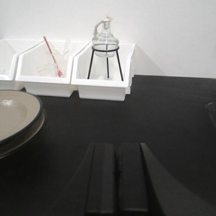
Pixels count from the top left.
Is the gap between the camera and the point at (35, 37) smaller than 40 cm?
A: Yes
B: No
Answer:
B
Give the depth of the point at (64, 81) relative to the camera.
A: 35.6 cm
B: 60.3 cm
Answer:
B
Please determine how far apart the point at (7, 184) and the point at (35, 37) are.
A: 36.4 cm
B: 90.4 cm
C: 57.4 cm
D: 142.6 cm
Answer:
C
